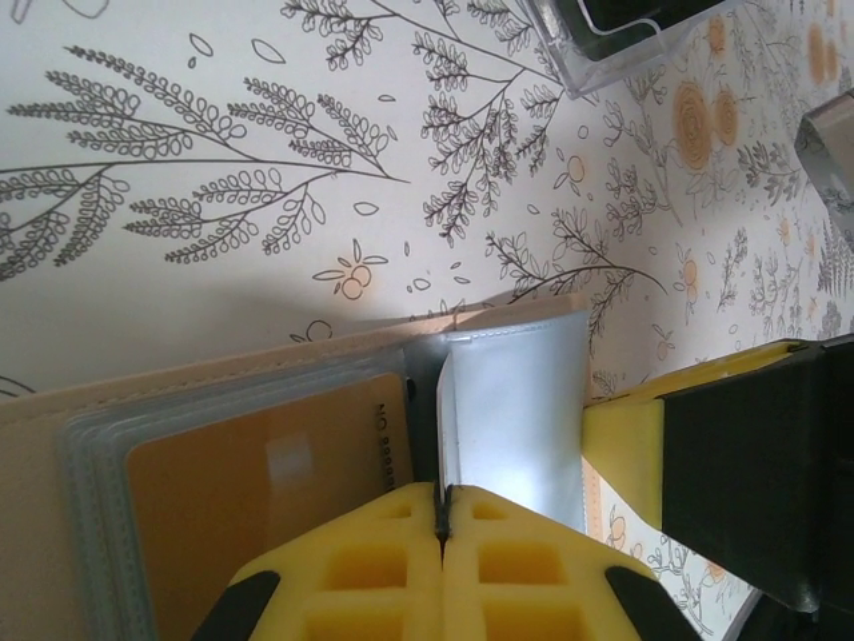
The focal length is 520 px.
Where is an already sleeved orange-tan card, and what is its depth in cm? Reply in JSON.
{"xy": [232, 488], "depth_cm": 8.8}
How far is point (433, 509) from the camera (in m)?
0.080
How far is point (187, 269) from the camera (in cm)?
9.5
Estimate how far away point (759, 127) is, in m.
0.288
